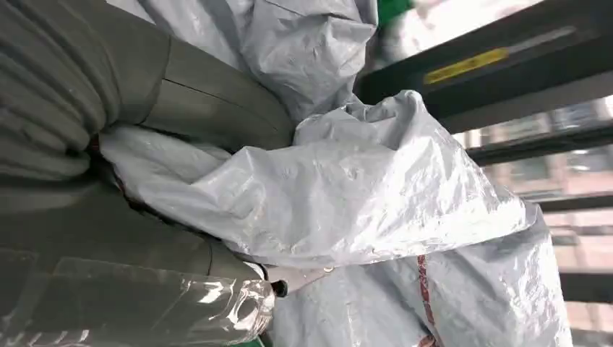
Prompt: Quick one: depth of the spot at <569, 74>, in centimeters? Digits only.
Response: 32.0

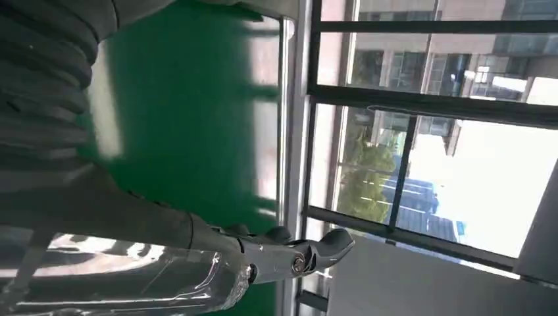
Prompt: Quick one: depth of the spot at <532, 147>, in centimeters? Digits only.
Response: 219.2

